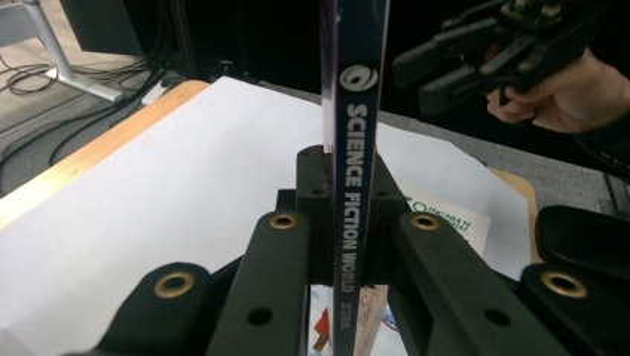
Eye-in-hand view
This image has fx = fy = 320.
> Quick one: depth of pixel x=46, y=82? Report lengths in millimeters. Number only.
1750
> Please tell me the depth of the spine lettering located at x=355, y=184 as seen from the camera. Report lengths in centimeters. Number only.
7.0
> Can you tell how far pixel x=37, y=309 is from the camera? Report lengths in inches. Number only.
10.7
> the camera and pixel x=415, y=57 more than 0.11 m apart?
yes
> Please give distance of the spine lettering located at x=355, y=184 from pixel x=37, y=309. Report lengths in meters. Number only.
0.334
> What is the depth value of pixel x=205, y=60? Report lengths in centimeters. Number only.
159.8
